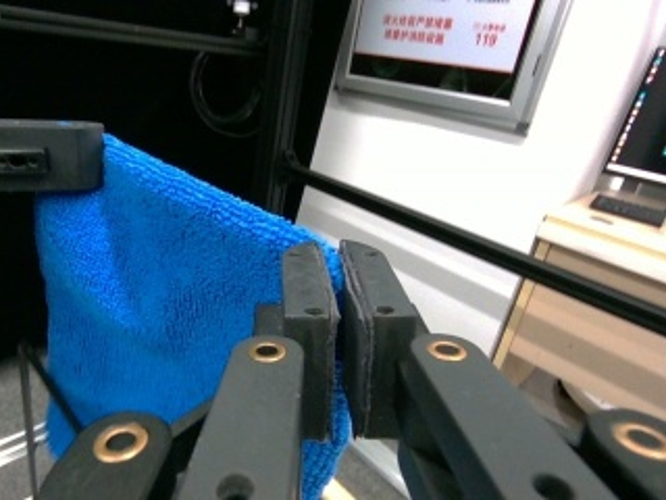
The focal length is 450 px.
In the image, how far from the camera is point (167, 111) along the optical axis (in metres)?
1.229

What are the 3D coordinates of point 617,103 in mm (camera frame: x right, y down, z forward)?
(785, -409, 1334)

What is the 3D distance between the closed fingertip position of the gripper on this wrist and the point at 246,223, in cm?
2.7

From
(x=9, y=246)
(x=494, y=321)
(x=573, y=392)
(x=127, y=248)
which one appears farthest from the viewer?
(x=573, y=392)

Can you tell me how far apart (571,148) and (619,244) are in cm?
27.5

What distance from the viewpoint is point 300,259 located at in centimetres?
9.8

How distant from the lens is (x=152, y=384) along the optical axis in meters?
0.171

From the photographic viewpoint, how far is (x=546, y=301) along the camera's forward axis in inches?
50.00

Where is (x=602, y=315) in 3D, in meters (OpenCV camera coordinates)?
(0.667, 0.164, 1.192)

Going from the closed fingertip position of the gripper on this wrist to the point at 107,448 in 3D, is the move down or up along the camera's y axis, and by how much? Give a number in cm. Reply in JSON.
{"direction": "down", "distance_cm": 1.7}

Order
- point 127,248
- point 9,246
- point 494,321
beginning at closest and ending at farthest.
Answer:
point 127,248
point 9,246
point 494,321

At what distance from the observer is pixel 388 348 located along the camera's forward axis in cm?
7.9

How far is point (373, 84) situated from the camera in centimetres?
139.3

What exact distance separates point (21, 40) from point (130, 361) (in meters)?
1.048

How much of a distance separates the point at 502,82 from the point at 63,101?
107.5cm

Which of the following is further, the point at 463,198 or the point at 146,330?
the point at 463,198

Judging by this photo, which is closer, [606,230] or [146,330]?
[146,330]

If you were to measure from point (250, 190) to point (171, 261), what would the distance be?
1.435 meters

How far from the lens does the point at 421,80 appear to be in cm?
130.3

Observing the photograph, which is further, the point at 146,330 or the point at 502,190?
the point at 502,190

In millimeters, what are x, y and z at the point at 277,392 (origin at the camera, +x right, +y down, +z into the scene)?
(-7, 19, 60)

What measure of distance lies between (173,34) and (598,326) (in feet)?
4.199

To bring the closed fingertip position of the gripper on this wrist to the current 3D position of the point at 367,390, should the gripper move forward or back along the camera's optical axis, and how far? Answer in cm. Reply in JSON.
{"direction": "back", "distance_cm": 3.2}

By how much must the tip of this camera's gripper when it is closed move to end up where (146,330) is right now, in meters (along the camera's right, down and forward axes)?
(-0.069, 0.024, 0.054)

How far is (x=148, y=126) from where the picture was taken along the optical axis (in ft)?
3.965

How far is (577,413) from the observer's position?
165.7 centimetres

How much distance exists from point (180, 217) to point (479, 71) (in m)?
1.220
